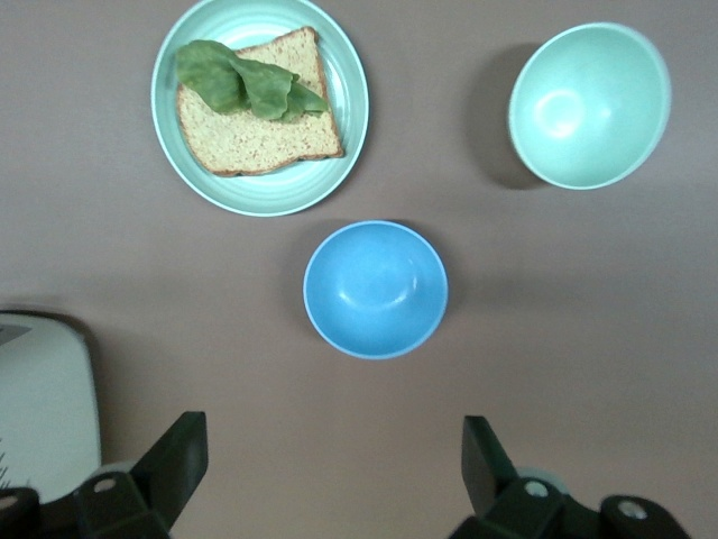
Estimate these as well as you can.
- Work out how far the spot at pixel [660, 156] is from the camera's viewpoint. Reply in plain English.
- About 43.0 cm from the camera.
- Estimate the camera's range to the blue bowl seen at [376, 288]. Reply in plain English.
- That's 45.5 cm.
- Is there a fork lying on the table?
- No, there's no fork in view.
- I want to know how far the spot at pixel [512, 364] is from the blue bowl seen at [376, 288]. Reply in plain English.
- Around 17.7 cm.
- Of the spot at pixel [597, 65] and the spot at pixel [512, 364], which sits deeper in the scene? Reply in plain English.
- The spot at pixel [512, 364] is the farther one.
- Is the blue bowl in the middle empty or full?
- The blue bowl is empty.
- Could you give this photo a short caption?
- Robot gripper above a simple table setting
